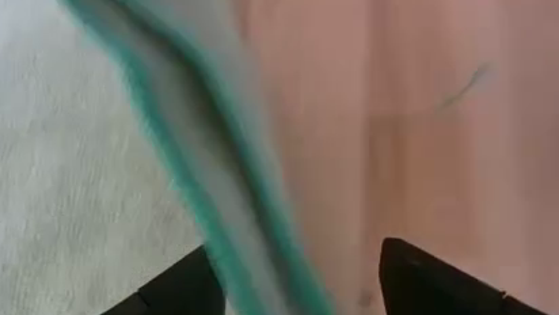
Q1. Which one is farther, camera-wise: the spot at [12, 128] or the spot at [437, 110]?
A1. the spot at [12, 128]

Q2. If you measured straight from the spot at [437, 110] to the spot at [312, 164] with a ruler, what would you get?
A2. 4.7 centimeters

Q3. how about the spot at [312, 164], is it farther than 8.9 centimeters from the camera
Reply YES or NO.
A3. YES

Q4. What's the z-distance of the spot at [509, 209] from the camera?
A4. 13.6 centimeters

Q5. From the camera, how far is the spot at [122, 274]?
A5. 14.7 centimeters

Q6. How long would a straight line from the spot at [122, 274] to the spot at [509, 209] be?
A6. 12.7 centimeters

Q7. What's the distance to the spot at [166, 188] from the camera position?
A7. 15.8 centimeters

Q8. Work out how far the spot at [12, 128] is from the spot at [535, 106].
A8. 20.1 centimeters

